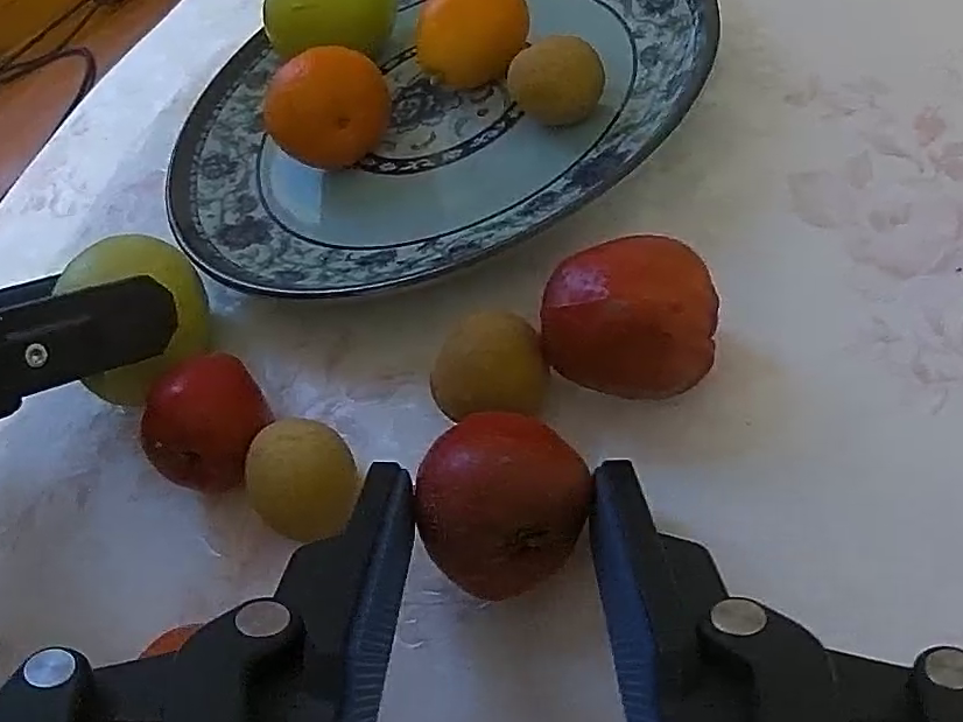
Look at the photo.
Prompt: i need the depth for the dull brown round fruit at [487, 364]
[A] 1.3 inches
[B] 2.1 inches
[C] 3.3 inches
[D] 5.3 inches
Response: [D]

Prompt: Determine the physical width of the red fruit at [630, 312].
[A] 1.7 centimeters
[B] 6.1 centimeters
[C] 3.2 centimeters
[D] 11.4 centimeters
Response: [C]

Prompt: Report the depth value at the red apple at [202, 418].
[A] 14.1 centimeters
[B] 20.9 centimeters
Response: [A]

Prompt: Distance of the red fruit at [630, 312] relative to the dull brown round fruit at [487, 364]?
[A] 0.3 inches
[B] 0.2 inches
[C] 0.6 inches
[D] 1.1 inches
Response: [D]

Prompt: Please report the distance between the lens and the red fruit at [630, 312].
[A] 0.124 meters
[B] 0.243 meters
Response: [A]

